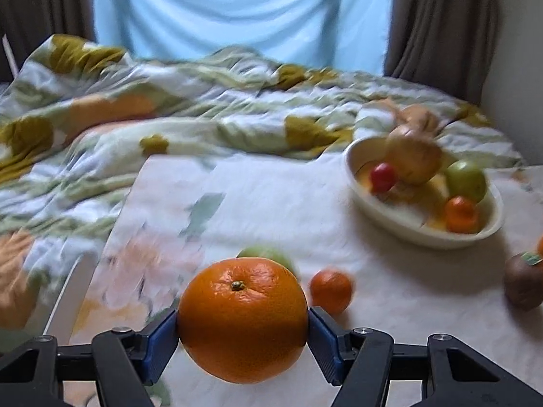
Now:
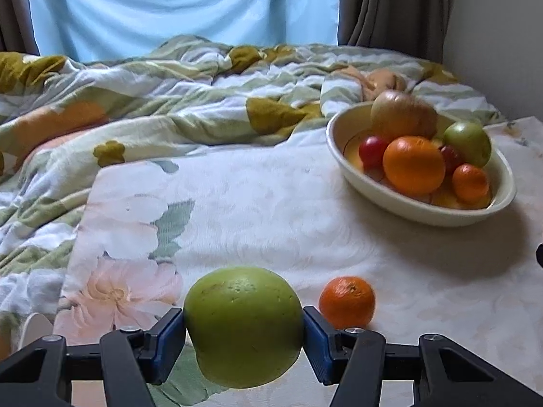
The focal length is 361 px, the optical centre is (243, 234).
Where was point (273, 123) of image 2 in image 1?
[307, 141]
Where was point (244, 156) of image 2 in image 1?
[271, 165]
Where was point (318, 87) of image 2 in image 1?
[354, 114]
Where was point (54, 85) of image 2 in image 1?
[110, 75]
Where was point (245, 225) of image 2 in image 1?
[262, 220]
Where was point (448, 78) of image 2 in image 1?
[481, 121]
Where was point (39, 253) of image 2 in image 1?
[77, 224]
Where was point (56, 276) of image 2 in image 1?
[91, 246]
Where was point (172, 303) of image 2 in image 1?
[193, 270]
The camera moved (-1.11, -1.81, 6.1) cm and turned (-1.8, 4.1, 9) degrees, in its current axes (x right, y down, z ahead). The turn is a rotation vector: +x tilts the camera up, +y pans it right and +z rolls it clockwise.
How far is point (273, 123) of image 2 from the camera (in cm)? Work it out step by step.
Same point in image 1: (307, 141)
Lens distortion: small
With the camera's turn undone = (307, 141) rotated by (1.8, -4.1, -9) degrees = (265, 123)
Parallax in x = 265 - 273 = -8 px, too small to triangulate
Depth by eye ≈ 71.2 cm
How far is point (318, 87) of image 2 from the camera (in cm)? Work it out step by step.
Same point in image 1: (354, 114)
Lens distortion: too large to triangulate
Depth by eye ≈ 86.7 cm
